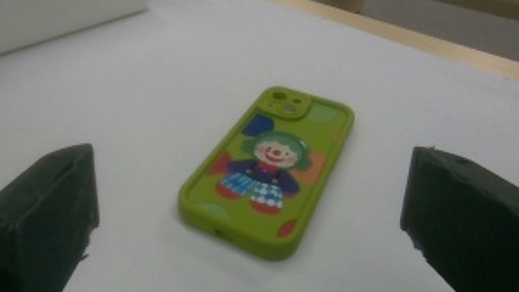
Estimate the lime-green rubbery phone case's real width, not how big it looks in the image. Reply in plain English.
That'd be about 7.4 centimeters.
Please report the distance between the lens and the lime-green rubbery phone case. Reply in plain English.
Roughly 22.7 centimeters from the viewpoint.
